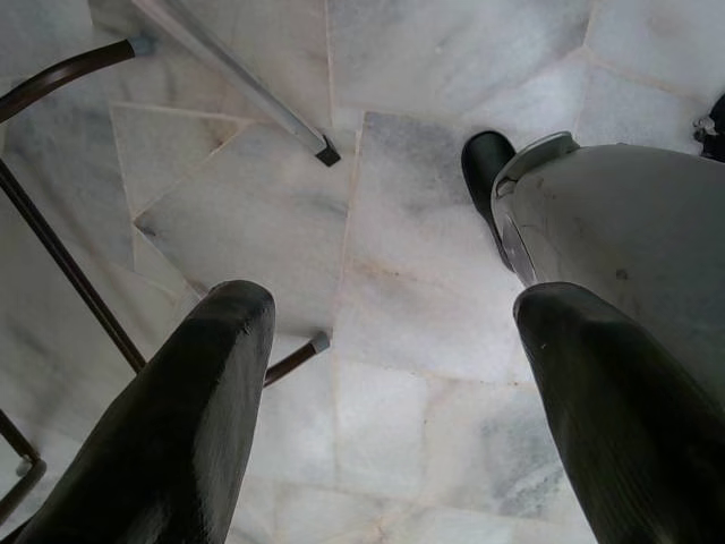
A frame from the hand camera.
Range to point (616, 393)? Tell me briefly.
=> I'd say 2.6 in.
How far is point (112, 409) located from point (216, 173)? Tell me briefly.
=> About 24.0 in.
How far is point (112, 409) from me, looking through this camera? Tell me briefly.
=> Close to 2.4 in.
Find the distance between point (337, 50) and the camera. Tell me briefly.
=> I'd say 21.9 in.
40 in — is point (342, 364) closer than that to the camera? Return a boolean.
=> true
